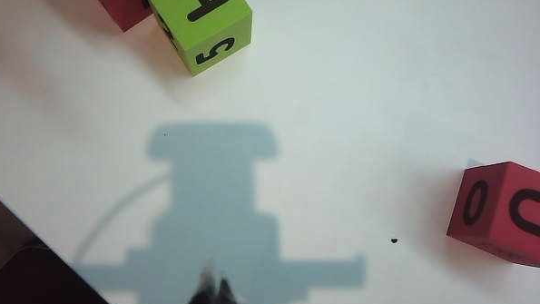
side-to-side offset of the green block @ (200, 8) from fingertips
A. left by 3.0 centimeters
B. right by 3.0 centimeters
A. left by 3.0 centimeters
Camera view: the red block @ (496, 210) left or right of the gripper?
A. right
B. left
A. right
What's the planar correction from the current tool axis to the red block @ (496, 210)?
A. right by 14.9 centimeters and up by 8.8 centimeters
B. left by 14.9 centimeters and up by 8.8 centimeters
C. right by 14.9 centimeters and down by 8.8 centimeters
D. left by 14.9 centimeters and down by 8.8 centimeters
C. right by 14.9 centimeters and down by 8.8 centimeters
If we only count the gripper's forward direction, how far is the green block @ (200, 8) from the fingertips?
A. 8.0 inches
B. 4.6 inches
A. 8.0 inches
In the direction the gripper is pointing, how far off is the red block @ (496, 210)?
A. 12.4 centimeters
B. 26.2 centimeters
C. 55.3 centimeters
A. 12.4 centimeters
